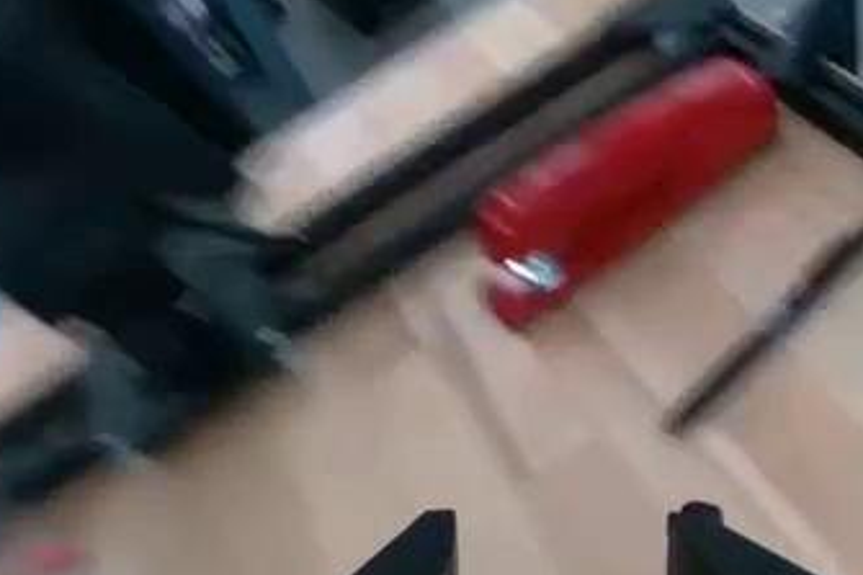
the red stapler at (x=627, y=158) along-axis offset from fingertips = 34 centimetres
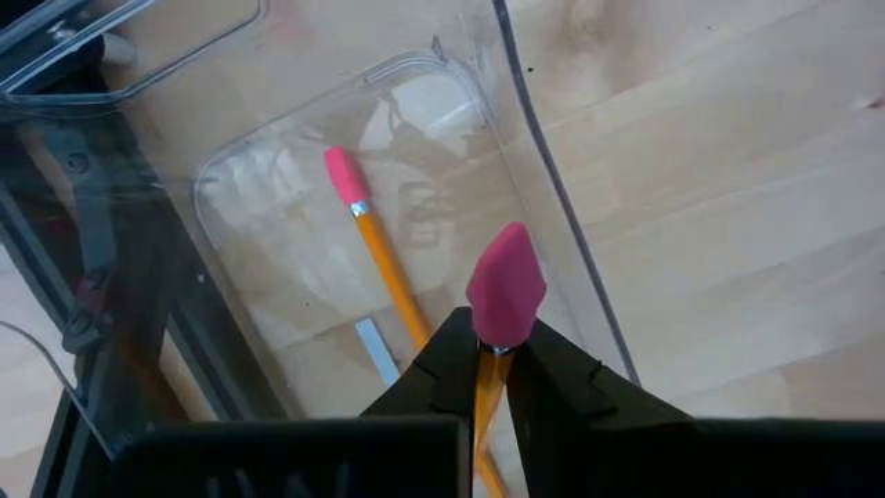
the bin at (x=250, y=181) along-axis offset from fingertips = 11 centimetres
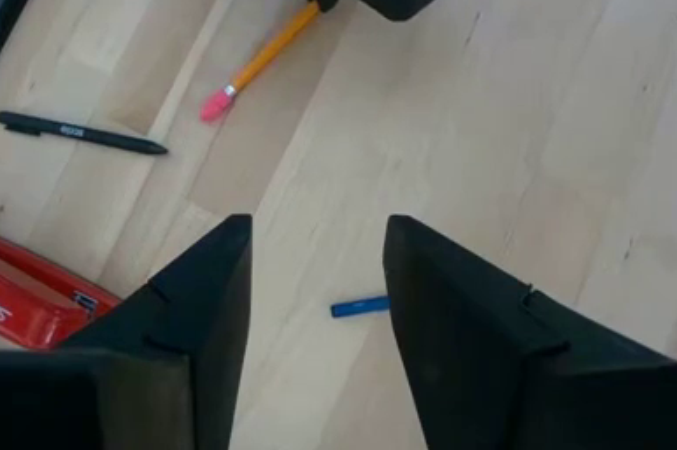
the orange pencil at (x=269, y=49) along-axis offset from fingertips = 29 centimetres
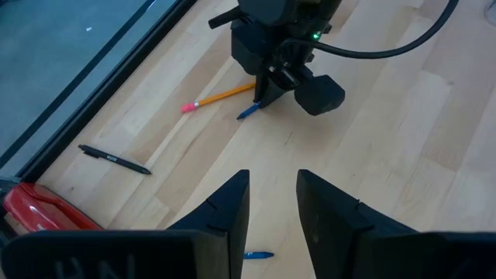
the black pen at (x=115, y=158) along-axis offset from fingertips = 27 centimetres
